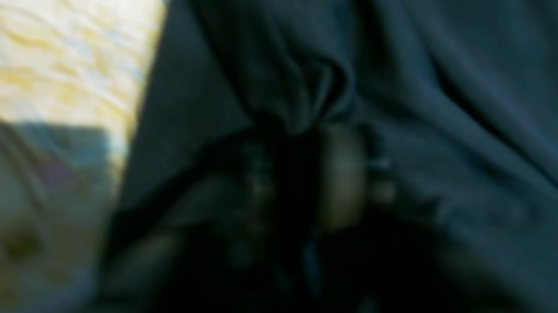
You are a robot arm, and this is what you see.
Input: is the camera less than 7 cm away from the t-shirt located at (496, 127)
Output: no
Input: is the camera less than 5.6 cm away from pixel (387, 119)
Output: no
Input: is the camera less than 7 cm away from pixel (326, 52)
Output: no
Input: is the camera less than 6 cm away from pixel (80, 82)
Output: no
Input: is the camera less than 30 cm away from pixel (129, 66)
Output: yes
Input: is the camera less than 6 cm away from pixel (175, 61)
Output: no
